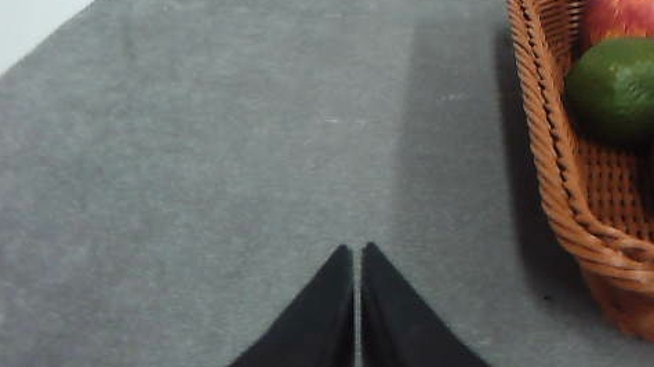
How far laterally do the gripper fingers have to travel to be aligned with the apple at 647,4?
(1) right by 6.4 inches (2) left by 6.4 inches
(1) right by 6.4 inches
How much left-right adjustment before the fingers are lined up with the green fruit at 642,87?
(1) left by 5.5 inches (2) right by 5.5 inches
(2) right by 5.5 inches
To center the gripper on the wicker basket at 556,181, go left or right?
(1) right (2) left
(1) right
